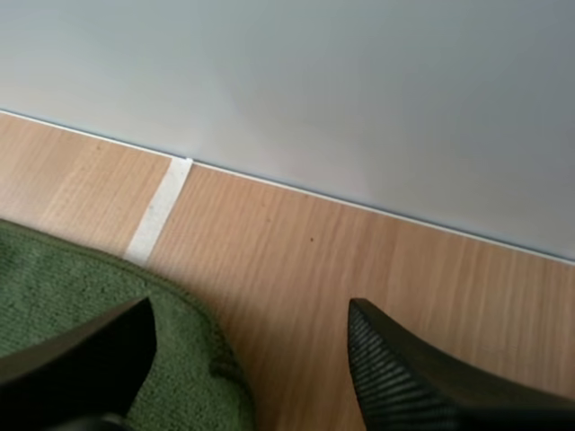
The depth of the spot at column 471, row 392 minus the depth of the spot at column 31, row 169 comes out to -12.7cm.
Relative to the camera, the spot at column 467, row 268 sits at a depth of 13.0cm.
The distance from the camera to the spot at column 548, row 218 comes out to 11.5cm.
